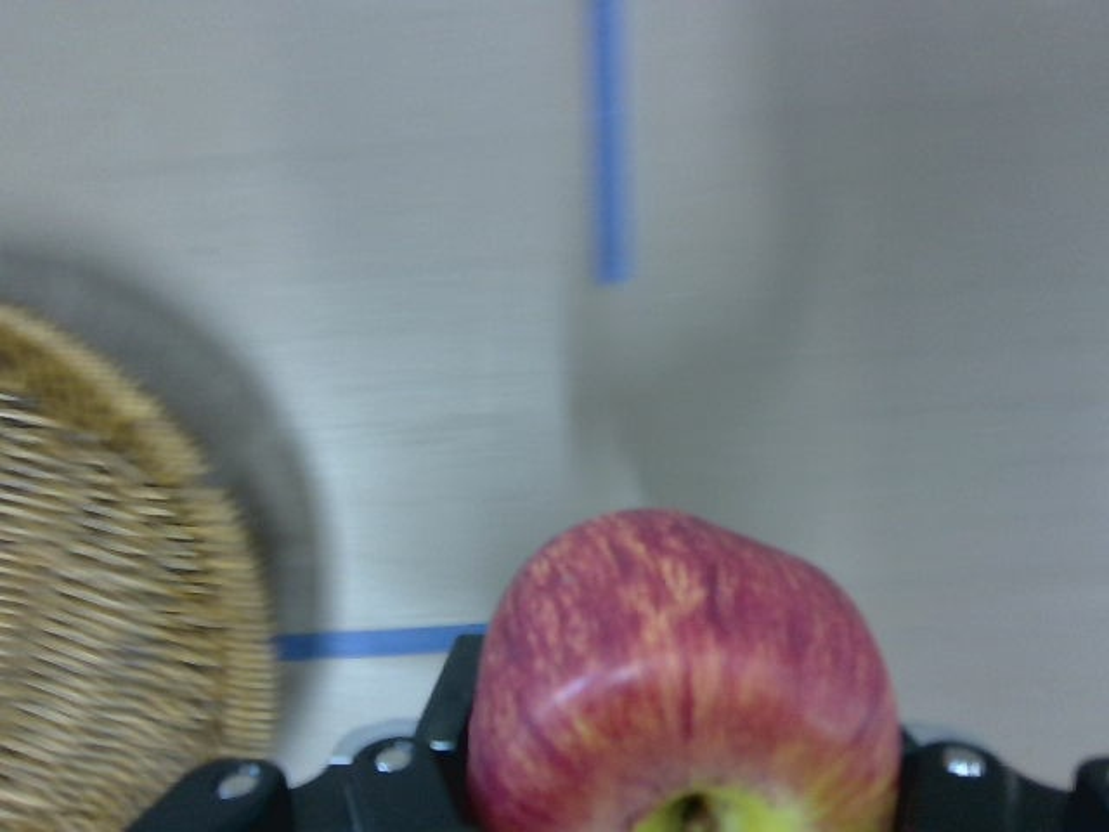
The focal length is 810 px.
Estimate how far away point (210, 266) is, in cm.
27.0
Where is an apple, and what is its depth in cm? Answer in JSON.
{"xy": [683, 680], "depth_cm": 10.3}
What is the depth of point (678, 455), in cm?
28.0
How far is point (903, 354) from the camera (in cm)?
27.3
